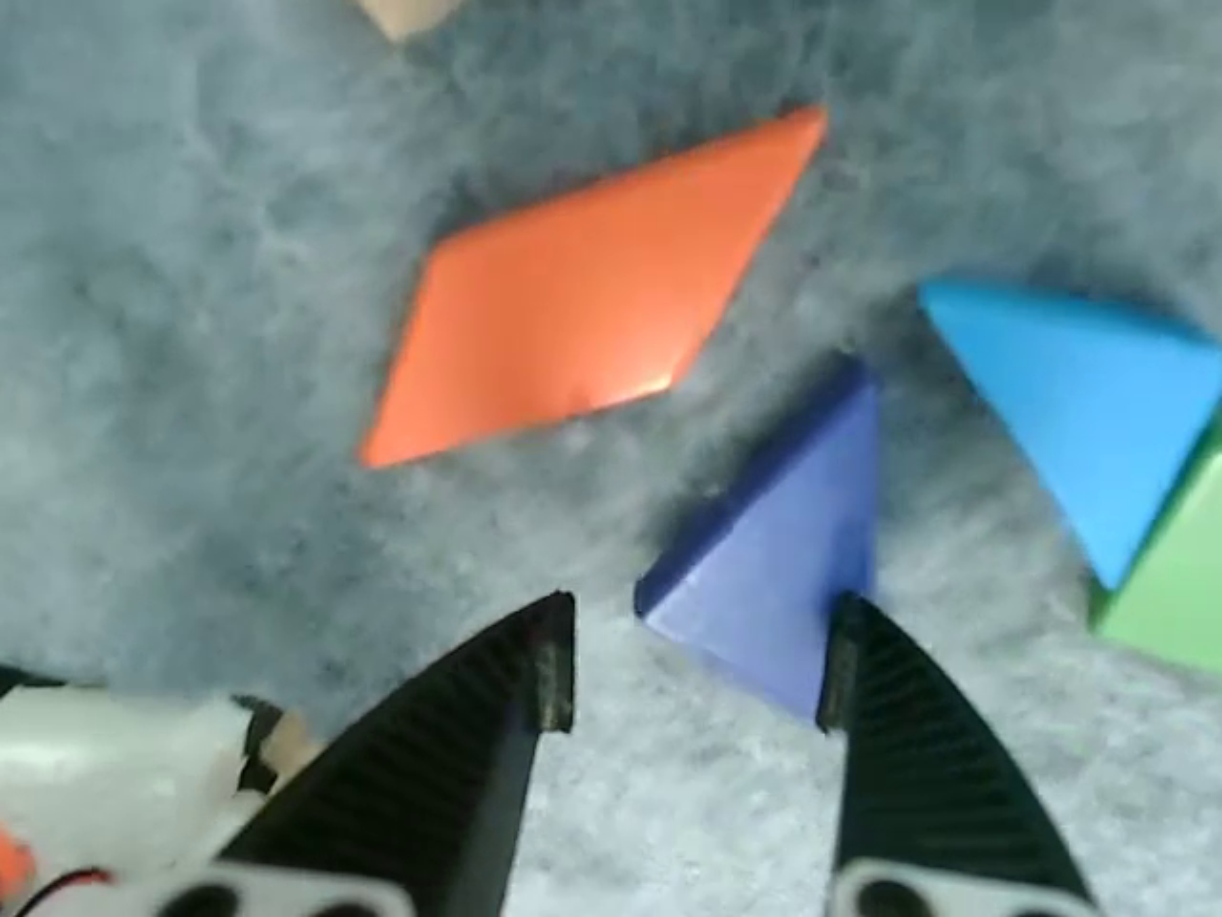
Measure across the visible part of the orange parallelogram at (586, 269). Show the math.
Actual size ≈ 2.6 cm
Edge pixels: (561, 197), (633, 399)
Size in the image = √((633 - 561)² + (399 - 197)²) = 214 px
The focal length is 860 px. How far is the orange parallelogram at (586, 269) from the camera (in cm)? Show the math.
Depth = focal length × actual size / size in the image = 860 × 2.6 / 214 = 10.4 cm
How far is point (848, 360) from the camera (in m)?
0.111
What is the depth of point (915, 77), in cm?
9.4
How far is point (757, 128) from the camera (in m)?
0.095
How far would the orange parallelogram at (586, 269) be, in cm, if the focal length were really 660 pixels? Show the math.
Depth = focal length × actual size / size in the image = 660 × 2.6 / 214 = 8.0 cm
